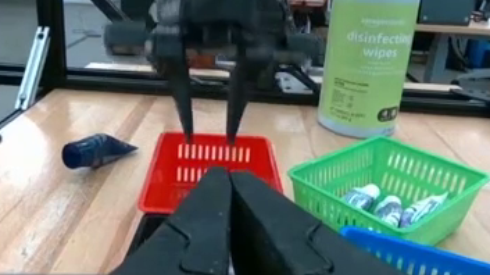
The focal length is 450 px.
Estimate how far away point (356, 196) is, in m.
0.431
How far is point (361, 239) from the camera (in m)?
0.314
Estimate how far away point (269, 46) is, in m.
0.361
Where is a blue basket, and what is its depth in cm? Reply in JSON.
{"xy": [426, 263], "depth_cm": 29.6}
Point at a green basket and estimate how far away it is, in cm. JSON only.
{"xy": [411, 174], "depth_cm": 46.3}
